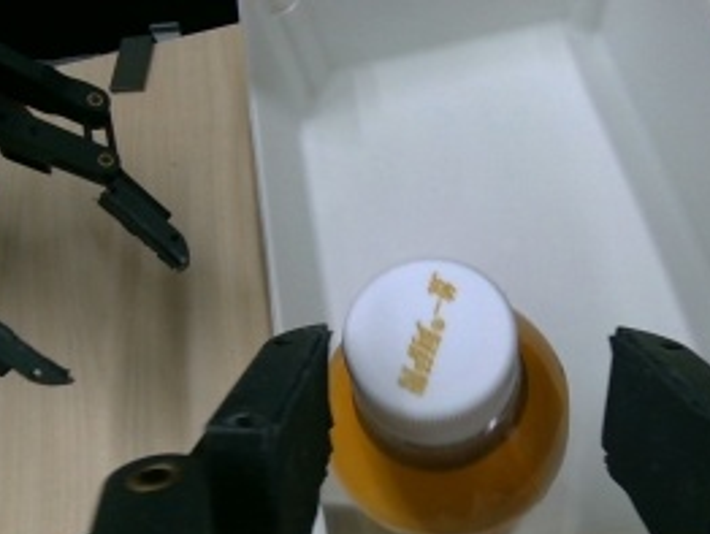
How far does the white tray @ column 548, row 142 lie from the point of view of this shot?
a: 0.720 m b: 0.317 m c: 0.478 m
b
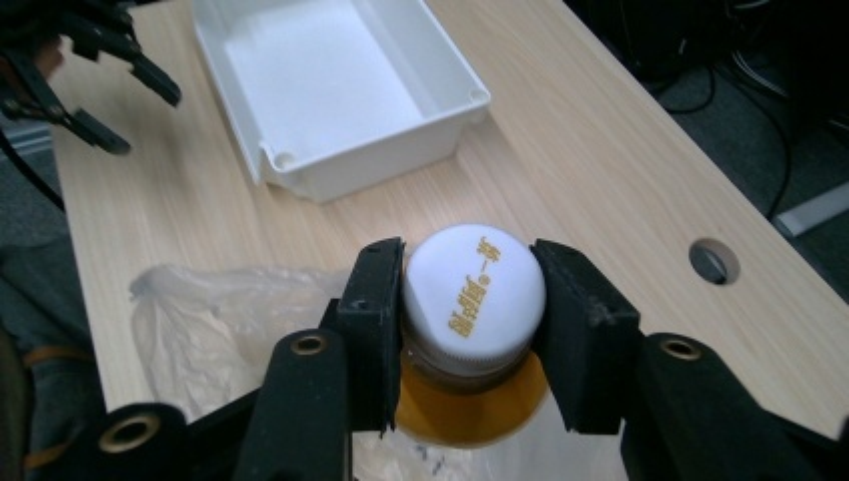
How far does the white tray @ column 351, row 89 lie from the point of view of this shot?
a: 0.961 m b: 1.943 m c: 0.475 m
c
